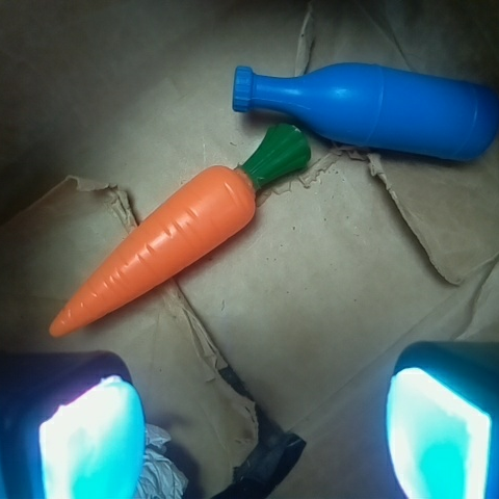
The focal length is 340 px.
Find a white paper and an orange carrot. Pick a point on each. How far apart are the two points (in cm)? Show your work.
White paper: pixel (157, 469), depth ≈ 12.3 cm
Orange carrot: pixel (171, 244), depth ≈ 13.2 cm
Difference across the image ≈ 8.3 cm
Depth difference = 13.2 - 12.3 = 0.9 cm
Total distance = √(difference across the image² + depth difference²) = √(8.3² + 0.9²) = 8.3 cm
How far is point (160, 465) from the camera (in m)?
0.12
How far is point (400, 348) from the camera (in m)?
0.16
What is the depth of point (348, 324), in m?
0.16
